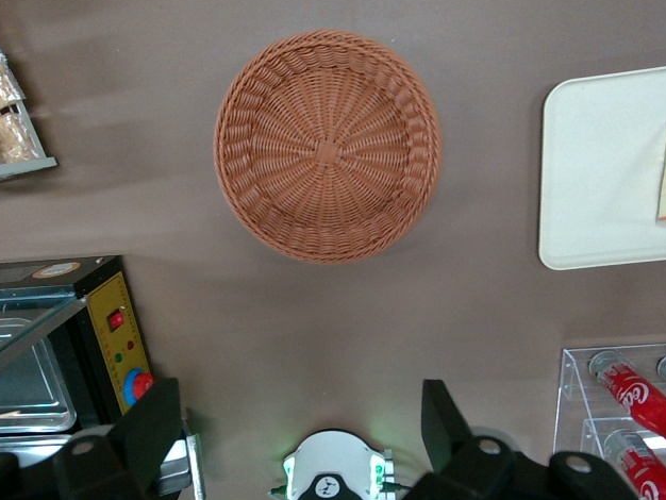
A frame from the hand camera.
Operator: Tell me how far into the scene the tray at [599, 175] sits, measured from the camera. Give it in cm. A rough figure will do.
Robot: Around 57 cm.
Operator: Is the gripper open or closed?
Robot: It is open.
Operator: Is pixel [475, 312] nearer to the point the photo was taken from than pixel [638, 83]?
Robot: No.
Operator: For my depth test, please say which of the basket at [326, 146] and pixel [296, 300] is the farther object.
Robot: Pixel [296, 300].
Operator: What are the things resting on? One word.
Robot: Table
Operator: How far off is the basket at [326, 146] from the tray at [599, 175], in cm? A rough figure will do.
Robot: Around 38 cm.
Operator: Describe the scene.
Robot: A round woven wicker basket sits empty on a plain brownish-grey surface, with a white rectangular tray to its right. At the lower left is a black and yellow appliance with a red and blue knob, and at the lower right are red bottles in a clear holder. Black gripper parts and a white device show along the bottom edge, and wrapped items sit on a grey rack at the upper left.
